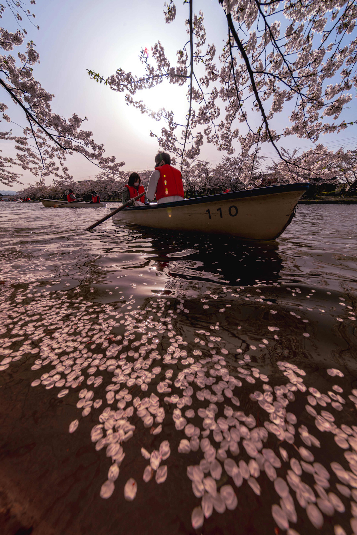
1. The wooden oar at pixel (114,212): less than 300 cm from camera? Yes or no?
No
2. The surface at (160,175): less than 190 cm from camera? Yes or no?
No
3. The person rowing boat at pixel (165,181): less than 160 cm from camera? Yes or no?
No
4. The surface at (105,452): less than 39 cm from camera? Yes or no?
No
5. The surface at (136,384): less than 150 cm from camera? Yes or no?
Yes
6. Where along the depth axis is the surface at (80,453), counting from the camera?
958 mm
